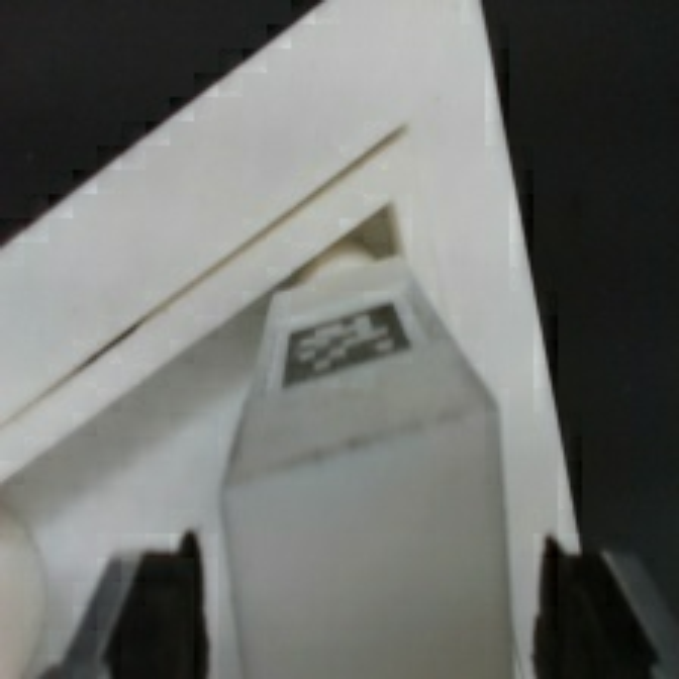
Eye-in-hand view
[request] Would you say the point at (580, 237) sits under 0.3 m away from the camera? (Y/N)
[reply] Y.
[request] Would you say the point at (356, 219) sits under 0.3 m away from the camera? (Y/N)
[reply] Y.
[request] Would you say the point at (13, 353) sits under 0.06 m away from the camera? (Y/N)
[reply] N.
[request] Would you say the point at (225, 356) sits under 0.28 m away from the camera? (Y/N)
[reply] Y.
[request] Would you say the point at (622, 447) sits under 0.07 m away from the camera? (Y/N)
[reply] N.
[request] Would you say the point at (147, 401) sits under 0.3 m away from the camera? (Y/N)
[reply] Y.
